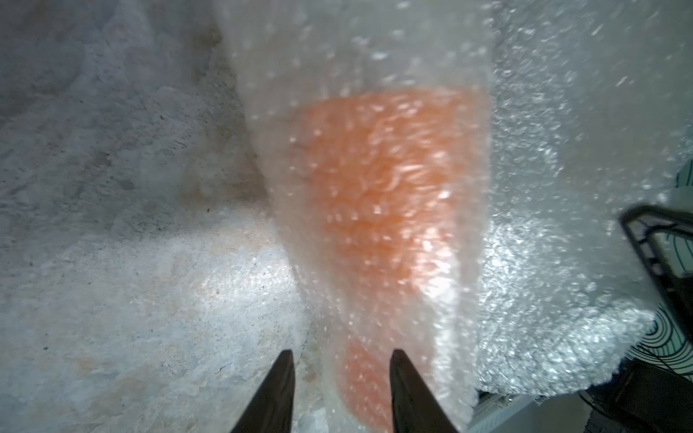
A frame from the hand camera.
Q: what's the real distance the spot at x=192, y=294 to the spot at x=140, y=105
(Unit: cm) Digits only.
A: 9.6
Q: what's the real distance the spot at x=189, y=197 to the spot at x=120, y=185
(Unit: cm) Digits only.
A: 2.9
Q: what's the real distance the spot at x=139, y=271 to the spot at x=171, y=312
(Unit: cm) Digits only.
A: 2.8
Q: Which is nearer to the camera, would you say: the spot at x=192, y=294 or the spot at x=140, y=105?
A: spot at x=140, y=105
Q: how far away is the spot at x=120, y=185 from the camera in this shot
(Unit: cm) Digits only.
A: 11.7
